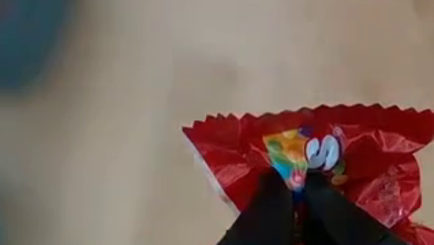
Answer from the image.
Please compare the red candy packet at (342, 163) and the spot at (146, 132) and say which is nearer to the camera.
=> The red candy packet at (342, 163).
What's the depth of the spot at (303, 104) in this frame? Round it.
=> Approx. 28cm.
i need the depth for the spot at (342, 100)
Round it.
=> Approx. 28cm.
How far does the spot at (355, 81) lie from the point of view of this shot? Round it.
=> Approx. 28cm.
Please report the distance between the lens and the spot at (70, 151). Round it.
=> Approx. 28cm.
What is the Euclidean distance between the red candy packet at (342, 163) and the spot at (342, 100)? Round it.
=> Approx. 19cm.
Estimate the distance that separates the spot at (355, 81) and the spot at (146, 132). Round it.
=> Approx. 14cm.
